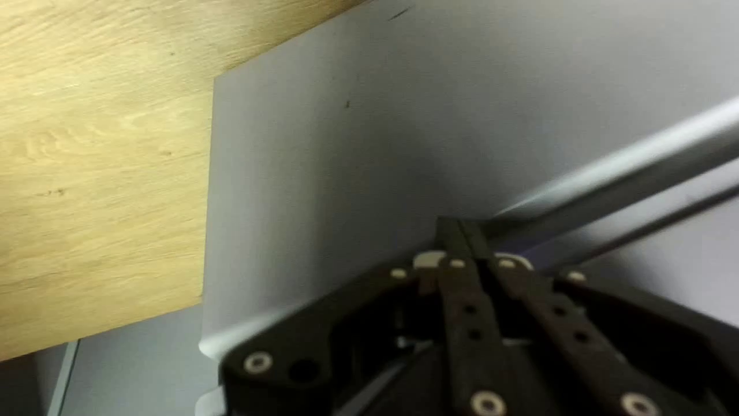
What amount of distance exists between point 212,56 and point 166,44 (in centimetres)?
4.1

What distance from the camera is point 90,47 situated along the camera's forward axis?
0.384m

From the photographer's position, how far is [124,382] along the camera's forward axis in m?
0.940

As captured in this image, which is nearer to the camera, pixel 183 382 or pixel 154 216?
pixel 154 216

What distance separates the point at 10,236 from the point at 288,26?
407 mm

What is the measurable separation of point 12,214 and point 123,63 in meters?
0.234

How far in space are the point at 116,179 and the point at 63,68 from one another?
13.0 centimetres

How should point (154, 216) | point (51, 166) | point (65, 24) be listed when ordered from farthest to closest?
point (154, 216)
point (51, 166)
point (65, 24)

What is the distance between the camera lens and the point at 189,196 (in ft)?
1.690

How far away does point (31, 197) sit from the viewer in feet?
1.530

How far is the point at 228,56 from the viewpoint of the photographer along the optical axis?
0.416 metres

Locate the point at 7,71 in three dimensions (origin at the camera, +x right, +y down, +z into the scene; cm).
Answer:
(-32.7, -12.3, 38.1)

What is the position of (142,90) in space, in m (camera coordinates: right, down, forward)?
(-0.227, -0.118, 0.420)

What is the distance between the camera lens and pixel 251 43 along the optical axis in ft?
1.354

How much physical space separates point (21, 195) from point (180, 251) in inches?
7.06

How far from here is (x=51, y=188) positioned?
466 millimetres

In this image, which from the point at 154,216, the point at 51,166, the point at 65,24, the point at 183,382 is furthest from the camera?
the point at 183,382

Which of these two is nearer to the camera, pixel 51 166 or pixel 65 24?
pixel 65 24

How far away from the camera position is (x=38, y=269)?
0.533 m

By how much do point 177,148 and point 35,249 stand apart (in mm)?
229

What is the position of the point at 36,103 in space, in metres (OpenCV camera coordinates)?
(-0.320, -0.101, 0.404)

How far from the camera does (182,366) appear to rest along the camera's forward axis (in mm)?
942

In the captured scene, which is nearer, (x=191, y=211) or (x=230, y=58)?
(x=230, y=58)
